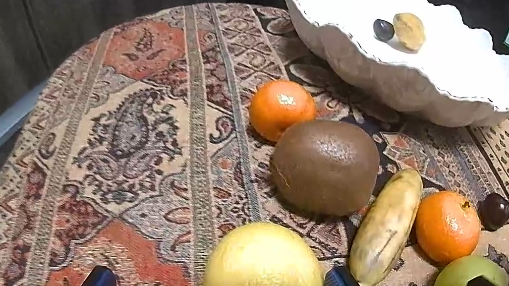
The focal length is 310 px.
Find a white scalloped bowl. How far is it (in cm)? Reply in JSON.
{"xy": [456, 83], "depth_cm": 26.1}
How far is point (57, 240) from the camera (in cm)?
17.0
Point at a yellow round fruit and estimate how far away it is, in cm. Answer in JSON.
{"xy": [263, 277], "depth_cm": 11.1}
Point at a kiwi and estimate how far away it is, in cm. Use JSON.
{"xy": [323, 163], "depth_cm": 15.0}
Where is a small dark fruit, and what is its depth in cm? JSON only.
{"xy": [384, 31], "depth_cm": 29.1}
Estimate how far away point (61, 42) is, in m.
0.353
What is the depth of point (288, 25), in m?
0.327
